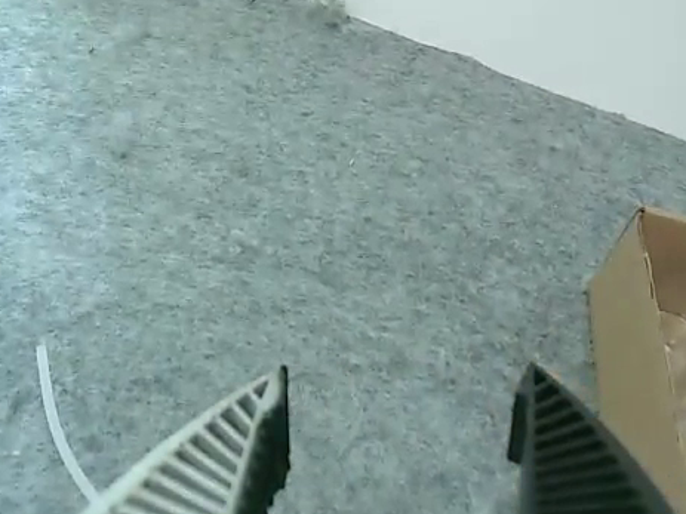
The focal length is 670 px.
Q: Could you estimate how far the point at [285, 126] is from the camera?
A: 35.9 cm
Q: If I'm looking through this camera, how far away is the point at [178, 369]?
A: 23.8 cm
Q: Depth reading at the point at [652, 172]?
A: 39.3 cm
Q: What distance separates the point at [236, 339] from the camera?
A: 25.1 cm
Q: Between the point at [458, 134] and the point at [378, 314], which is at greater depth?
A: the point at [458, 134]
Q: Estimate the distance from the camera to the point at [560, 74].
A: 43.5 cm
